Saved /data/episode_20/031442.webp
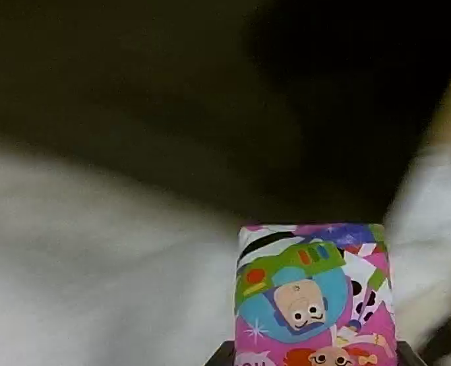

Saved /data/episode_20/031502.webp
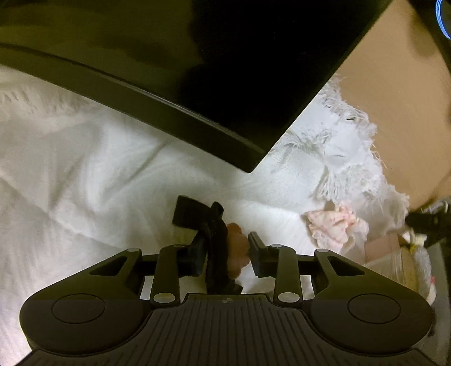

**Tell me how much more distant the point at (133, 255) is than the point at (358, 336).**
Approximately 1.8 inches.

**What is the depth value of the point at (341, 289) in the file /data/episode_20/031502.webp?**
It's 2.3 inches away.

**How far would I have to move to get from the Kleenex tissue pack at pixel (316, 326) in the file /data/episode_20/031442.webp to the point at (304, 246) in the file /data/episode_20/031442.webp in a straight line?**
It's about 1.0 inches.

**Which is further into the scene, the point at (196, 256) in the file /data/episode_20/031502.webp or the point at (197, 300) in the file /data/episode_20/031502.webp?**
The point at (196, 256) in the file /data/episode_20/031502.webp is further.

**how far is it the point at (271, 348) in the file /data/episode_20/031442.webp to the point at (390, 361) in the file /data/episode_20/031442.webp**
~1.2 inches

